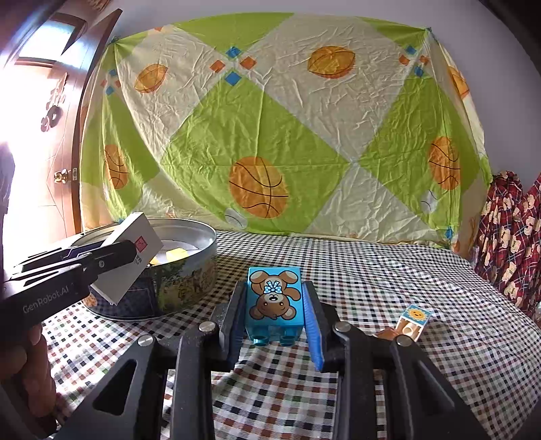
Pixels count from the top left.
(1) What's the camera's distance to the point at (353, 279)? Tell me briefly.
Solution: The distance from the camera to the point at (353, 279) is 0.332 meters.
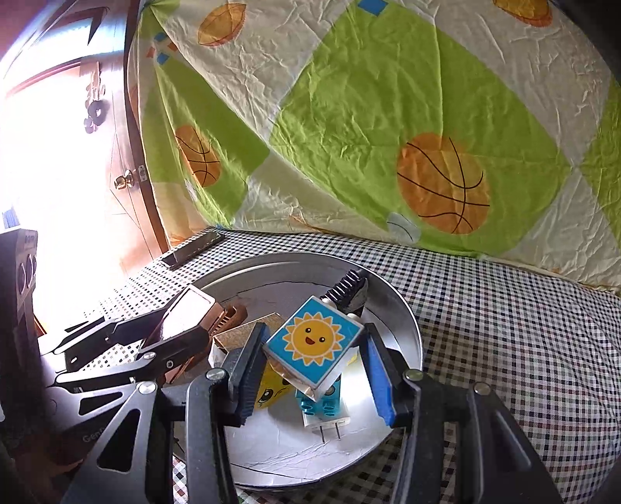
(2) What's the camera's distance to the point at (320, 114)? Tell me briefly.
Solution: The distance from the camera to the point at (320, 114) is 0.329 meters.
